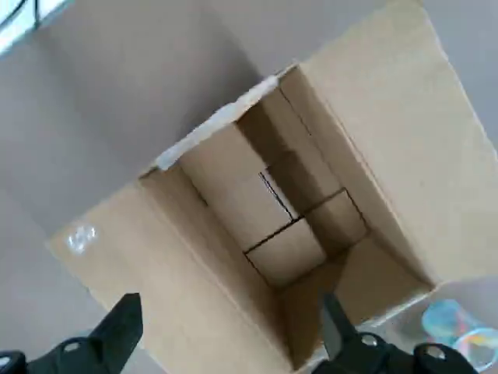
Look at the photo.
approach-axis distance from the gripper tips to the box located at (x=379, y=103) (cm) = 17.9
TCP vertical move in camera frame for the box located at (x=379, y=103) = up
the box located at (x=379, y=103) L/R of the fingertips = right
